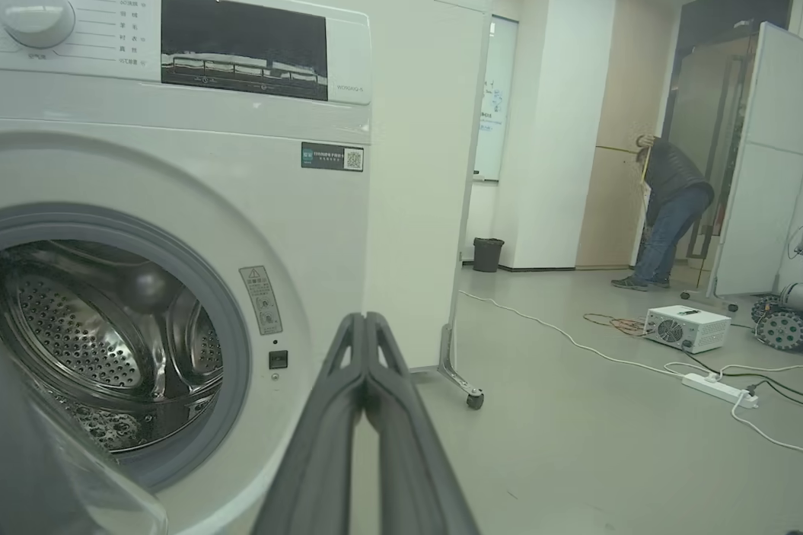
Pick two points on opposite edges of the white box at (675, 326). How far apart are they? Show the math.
Real span ~ 38.0 cm
Edge pixels: (645, 318), (724, 339)
Span in pixels = sqrt((724 - 645)**2 + (339 - 318)**2) = 82 px
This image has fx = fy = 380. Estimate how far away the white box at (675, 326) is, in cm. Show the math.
Distance from the camera = focal length * real span / span in pixels = 380 * 38.0 / 82 = 176.1 cm
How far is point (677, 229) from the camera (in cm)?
299.6
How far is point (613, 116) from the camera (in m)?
3.218
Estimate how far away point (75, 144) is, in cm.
30.8
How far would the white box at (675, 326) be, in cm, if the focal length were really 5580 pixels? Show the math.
Distance from the camera = focal length * real span / span in pixels = 5580 * 38.0 / 82 = 2585.9 cm
